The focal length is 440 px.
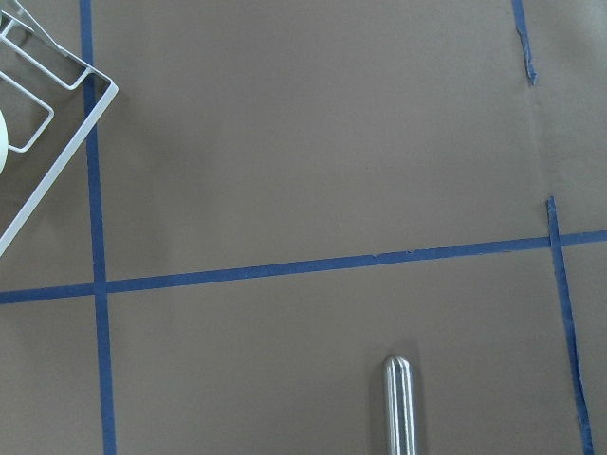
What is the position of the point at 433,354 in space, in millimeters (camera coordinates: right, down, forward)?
(112, 108, 380)

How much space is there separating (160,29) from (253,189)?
0.548 ft

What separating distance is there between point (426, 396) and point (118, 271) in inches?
11.09

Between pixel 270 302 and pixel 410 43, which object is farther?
pixel 410 43

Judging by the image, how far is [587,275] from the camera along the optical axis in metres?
0.397

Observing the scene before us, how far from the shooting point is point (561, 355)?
38.7 centimetres

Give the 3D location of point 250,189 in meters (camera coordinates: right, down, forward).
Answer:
(-0.046, -0.036, 0.385)

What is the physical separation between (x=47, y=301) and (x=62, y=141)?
0.447 ft

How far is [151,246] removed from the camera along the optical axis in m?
0.374

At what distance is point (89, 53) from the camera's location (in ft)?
1.274

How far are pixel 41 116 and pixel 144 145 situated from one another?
0.092 meters

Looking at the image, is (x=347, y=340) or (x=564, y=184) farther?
(x=564, y=184)

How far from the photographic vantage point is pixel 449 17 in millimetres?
415

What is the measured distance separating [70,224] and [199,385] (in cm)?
17.4

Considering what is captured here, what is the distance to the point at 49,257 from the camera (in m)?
0.368

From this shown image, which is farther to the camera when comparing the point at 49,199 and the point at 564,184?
the point at 564,184

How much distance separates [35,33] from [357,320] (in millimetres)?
376

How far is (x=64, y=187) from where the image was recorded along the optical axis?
14.75 inches

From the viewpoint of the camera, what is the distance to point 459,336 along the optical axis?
38.3 cm

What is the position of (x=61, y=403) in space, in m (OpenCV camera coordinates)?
(-0.197, 0.141, 0.356)

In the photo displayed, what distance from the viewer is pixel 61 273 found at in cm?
36.7
